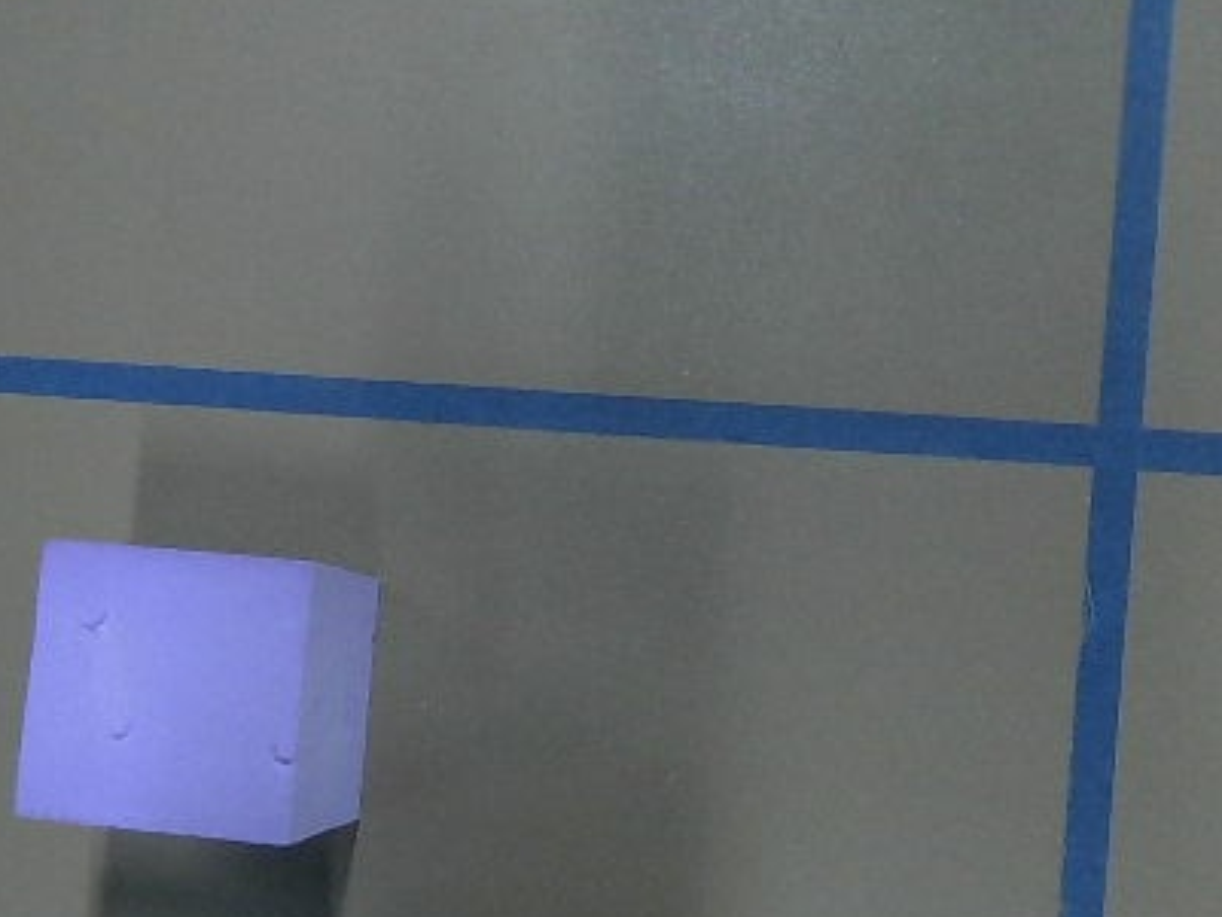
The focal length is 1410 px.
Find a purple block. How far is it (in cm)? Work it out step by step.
Location: (196, 702)
Edges: (30, 676), (364, 710)
Span in pixels = sqrt((364 - 30)**2 + (710 - 676)**2) = 336 px
Actual span ~ 7.7 cm
Distance = focal length * actual span / span in pixels = 1410 * 7.7 / 336 = 32.3 cm
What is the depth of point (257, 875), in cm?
35.6
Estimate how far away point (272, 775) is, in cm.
29.6
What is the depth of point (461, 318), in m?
0.36
